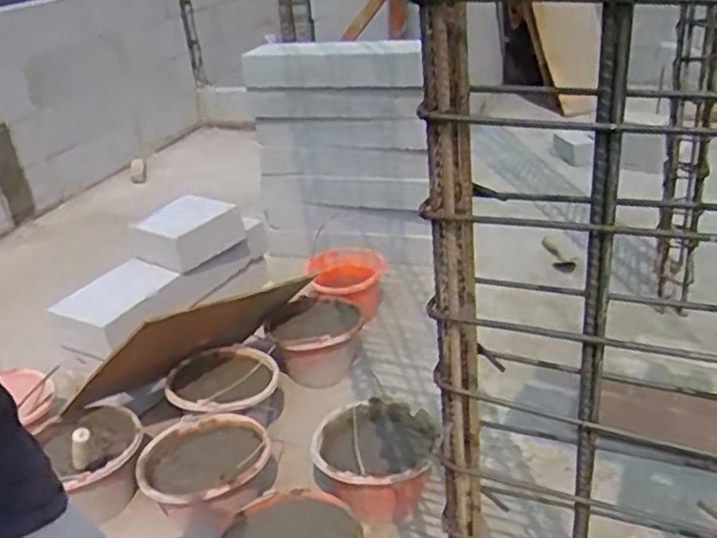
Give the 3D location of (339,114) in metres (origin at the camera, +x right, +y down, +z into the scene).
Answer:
(-0.061, -0.504, 2.320)

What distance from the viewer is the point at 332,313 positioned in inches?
74.46

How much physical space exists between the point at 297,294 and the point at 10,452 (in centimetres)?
153.3

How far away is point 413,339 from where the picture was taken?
1.974m

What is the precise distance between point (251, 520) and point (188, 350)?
0.540 metres

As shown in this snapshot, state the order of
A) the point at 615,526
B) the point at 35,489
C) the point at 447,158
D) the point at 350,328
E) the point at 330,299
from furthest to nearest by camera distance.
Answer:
the point at 330,299 → the point at 350,328 → the point at 615,526 → the point at 447,158 → the point at 35,489

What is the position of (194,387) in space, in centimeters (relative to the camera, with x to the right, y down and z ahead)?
(-37.0, 26.7, 159.5)

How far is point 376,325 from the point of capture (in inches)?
81.84

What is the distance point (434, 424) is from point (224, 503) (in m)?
0.431

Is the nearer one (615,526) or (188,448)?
(615,526)

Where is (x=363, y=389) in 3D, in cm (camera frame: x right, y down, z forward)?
(1.3, 30.5, 179.0)

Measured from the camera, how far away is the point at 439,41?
623 mm

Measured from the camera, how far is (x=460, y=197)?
0.728 m

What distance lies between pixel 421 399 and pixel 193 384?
554mm

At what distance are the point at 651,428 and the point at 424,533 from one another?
0.608 metres

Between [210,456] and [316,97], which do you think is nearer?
[210,456]

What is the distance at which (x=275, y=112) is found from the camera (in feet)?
7.814

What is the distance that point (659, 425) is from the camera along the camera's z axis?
1.589m

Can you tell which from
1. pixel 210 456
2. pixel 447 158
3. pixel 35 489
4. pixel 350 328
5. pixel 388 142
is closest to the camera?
pixel 35 489

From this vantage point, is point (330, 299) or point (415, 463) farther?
point (330, 299)

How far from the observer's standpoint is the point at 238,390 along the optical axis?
5.220 ft

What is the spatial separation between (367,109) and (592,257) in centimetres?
168.5

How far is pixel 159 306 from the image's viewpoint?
1.817m
